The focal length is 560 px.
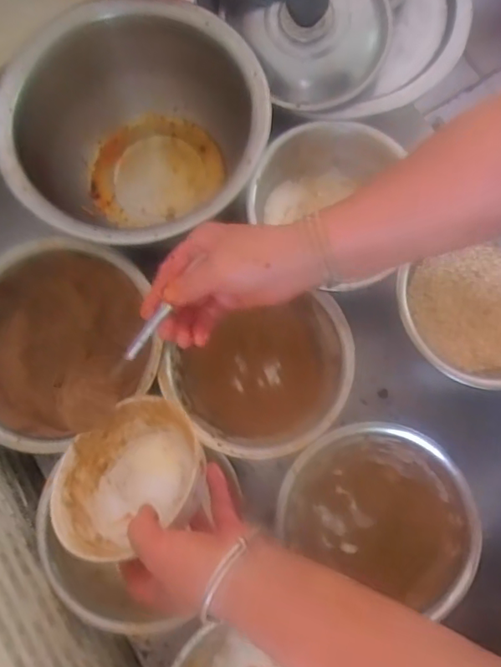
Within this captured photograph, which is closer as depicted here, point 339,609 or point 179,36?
point 339,609

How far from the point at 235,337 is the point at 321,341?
0.327 ft

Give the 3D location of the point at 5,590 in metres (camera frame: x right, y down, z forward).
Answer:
(-0.188, 0.198, 0.449)

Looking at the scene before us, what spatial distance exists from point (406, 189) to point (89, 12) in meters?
0.385

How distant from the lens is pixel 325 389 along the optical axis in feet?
1.898

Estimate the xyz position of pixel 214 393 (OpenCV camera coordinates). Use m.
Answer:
(-0.039, 0.065, 0.620)

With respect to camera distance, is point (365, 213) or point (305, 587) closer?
point (305, 587)

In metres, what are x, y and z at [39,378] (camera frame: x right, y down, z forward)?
(-0.224, 0.047, 0.609)

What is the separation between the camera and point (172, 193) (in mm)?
673

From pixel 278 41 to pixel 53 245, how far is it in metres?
0.322

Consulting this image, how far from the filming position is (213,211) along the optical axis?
52.3 cm

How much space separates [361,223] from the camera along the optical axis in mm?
410

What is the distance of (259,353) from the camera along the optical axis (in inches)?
25.13

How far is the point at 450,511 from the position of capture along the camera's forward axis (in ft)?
1.852

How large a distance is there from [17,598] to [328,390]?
32.5 centimetres

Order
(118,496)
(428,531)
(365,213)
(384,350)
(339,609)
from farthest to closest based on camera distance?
(384,350)
(428,531)
(118,496)
(365,213)
(339,609)

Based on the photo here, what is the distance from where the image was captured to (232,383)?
63.0 centimetres

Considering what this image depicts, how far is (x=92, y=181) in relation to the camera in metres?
0.687

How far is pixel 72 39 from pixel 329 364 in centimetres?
42.4

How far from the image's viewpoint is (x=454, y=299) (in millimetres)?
630

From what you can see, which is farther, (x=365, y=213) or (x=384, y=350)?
(x=384, y=350)

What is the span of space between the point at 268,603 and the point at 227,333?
33.6 centimetres

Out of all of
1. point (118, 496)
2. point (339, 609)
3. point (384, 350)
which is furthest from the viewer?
point (384, 350)
